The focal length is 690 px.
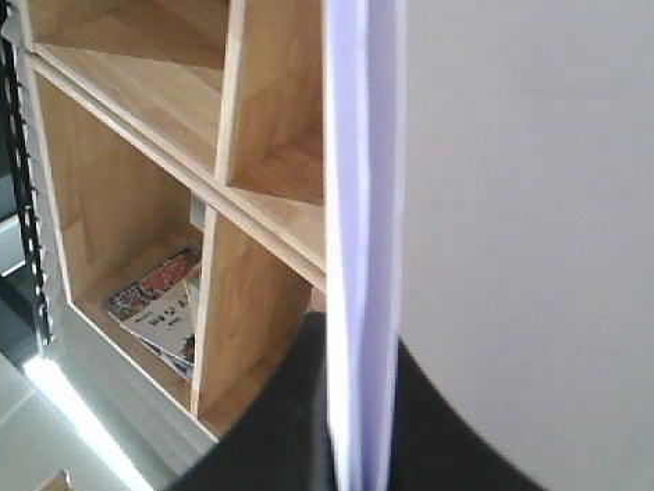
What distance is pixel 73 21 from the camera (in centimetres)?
86.8

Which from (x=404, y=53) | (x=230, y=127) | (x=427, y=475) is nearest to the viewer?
(x=427, y=475)

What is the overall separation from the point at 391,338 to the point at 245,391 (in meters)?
1.14

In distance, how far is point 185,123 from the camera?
0.80 m

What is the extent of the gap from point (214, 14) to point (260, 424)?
0.92 meters

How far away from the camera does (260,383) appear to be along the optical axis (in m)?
1.22

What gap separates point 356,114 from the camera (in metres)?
0.09

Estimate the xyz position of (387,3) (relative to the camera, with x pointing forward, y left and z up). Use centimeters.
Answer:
(8.5, -0.8, 3.1)

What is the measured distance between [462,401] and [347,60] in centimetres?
33.2

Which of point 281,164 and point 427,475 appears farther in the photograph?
point 281,164

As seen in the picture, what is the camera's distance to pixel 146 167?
1157 mm

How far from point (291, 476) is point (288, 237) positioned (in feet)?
2.16

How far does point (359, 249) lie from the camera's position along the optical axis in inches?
3.55

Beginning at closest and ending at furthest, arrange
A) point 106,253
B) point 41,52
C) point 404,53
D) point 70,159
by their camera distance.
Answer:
point 404,53 → point 41,52 → point 70,159 → point 106,253

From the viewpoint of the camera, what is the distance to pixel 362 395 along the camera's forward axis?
0.318 feet

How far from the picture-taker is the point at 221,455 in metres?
0.08

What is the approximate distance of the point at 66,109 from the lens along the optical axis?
37.35 inches

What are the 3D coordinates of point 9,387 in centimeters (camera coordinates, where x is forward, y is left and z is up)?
(256.2, 113.2, -50.1)

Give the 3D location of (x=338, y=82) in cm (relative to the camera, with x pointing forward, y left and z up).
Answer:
(9.0, -0.2, 2.2)

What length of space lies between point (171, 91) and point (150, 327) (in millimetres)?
502

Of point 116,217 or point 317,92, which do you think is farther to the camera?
point 116,217

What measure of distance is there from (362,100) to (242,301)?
92.9 cm

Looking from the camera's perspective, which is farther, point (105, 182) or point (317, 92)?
point (105, 182)
